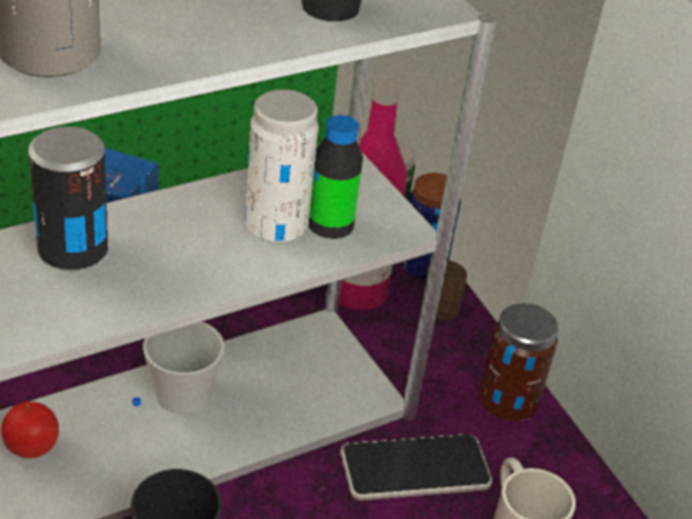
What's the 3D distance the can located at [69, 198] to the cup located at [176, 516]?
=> 0.3 metres
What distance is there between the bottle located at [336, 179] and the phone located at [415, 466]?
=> 0.3 metres
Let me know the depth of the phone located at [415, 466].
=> 1.3 metres
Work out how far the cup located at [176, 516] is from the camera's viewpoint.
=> 1.2 metres
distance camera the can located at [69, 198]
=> 1.1 metres
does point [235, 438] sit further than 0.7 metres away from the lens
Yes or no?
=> yes
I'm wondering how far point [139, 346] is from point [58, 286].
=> 0.3 metres
